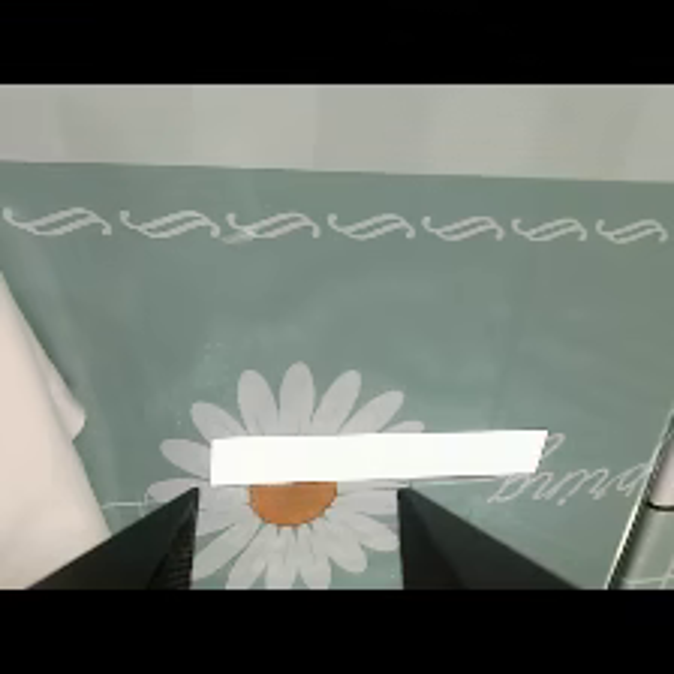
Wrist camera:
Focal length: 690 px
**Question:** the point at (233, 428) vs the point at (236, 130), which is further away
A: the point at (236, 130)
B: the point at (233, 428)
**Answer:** B

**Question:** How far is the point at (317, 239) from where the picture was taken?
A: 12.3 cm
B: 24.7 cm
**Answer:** B

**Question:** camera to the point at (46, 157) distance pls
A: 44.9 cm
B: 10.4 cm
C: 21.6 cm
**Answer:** C

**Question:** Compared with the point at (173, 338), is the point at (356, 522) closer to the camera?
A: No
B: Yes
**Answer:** A

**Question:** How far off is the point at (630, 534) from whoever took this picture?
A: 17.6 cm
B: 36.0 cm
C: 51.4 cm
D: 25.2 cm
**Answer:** B

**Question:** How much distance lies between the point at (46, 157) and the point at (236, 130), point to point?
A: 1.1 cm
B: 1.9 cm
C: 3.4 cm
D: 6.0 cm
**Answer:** D

